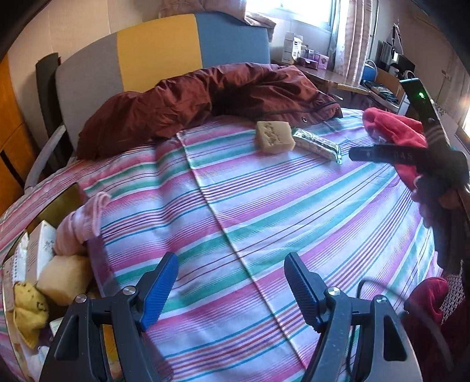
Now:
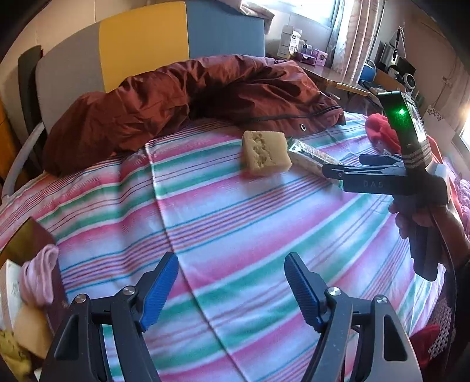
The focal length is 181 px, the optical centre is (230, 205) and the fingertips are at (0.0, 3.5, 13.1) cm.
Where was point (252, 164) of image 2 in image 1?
[265, 143]
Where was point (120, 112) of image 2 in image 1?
[160, 104]
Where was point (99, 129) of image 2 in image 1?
[141, 118]
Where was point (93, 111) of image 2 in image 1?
[137, 102]
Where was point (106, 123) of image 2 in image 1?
[148, 113]
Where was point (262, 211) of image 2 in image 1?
[274, 176]
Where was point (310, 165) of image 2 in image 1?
[311, 146]
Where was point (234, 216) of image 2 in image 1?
[253, 179]
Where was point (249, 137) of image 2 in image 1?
[261, 125]
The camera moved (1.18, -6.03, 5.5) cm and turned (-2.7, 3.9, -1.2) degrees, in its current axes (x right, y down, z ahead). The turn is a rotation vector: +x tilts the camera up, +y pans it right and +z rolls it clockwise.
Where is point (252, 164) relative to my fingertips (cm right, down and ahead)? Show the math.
In image 1: (265, 143)
Lens distortion: too large to triangulate
Depth by eye ≈ 22.1 cm
Right of the camera ≈ 2.7 cm
Down from the camera ≈ -5.2 cm
Offset = (right, down, depth) − fingertips = (2.7, -5.2, 22.1) − (0.0, 3.5, 13.1) = (2.7, -8.7, 9.0) cm
Between the fingers? no
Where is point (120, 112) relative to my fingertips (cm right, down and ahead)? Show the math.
In image 1: (160, 104)
Lens distortion: too large to triangulate
Depth by eye ≈ 17.9 cm
Right of the camera ≈ -14.3 cm
Down from the camera ≈ -12.1 cm
Offset = (right, down, depth) − fingertips = (-14.3, -12.1, 17.9) − (0.0, 3.5, 13.1) = (-14.3, -15.6, 4.8) cm
Between the fingers? no
